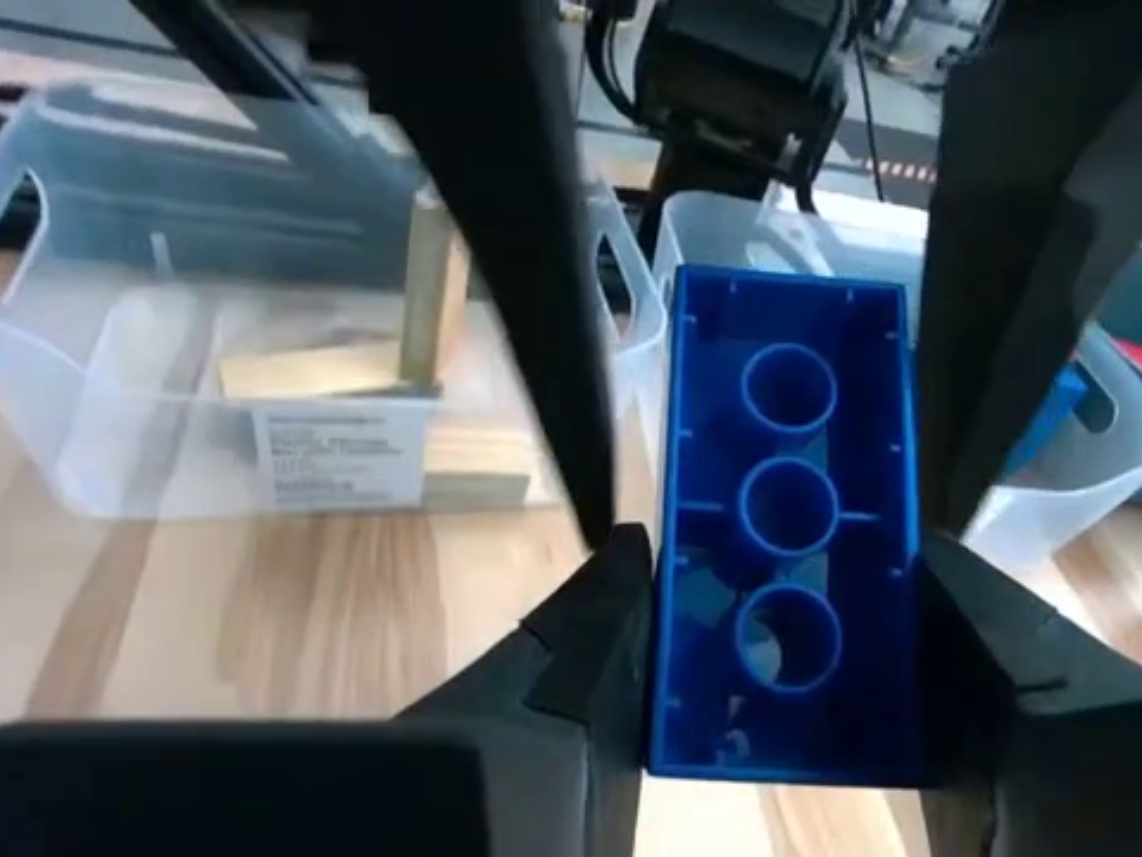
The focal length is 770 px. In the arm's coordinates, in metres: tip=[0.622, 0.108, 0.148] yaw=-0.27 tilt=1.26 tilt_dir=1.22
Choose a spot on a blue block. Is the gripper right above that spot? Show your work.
Blue block: pixel (786, 548)
Where the gripper would land: (742, 562)
Gap right in the image: about 0.003 m
Gap up in the image: about -0.004 m
Image right, in the arm's axes = (cos(yaw), sin(yaw)) = (cos(-0.27), sin(-0.27)) = (0.964, -0.267)
Image up, in the arm's axes = (-sin(yaw), cos(yaw)) = (0.267, 0.964)
Move = gap right * image right + gap up * image up = 0.003 * (0.964, -0.267) + (-0.004) * (0.267, 0.964) = (0.002, -0.005) m
New position = tip + move = (0.622, 0.108) + (0.002, -0.005) = (0.624, 0.103) m
Distance to move = sqrt(0.002^2 + (-0.005)^2) = 0.005 m
Lined up (within 0.02 m)? 0.005 < 0.02, so yes
